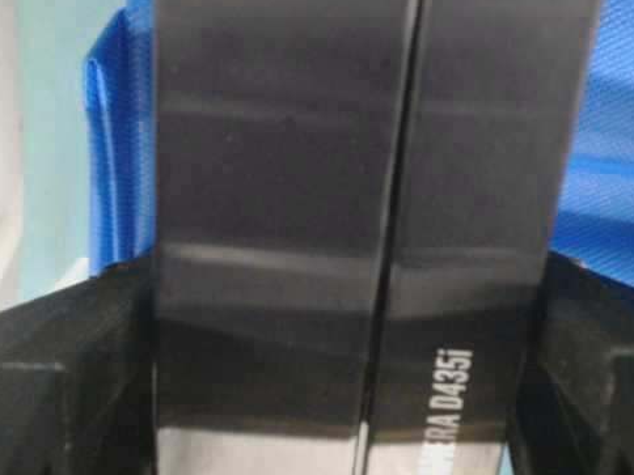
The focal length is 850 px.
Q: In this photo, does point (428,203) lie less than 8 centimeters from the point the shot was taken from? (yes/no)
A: no
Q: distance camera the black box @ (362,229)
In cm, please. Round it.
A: 11 centimeters
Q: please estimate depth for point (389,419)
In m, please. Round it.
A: 0.12 meters
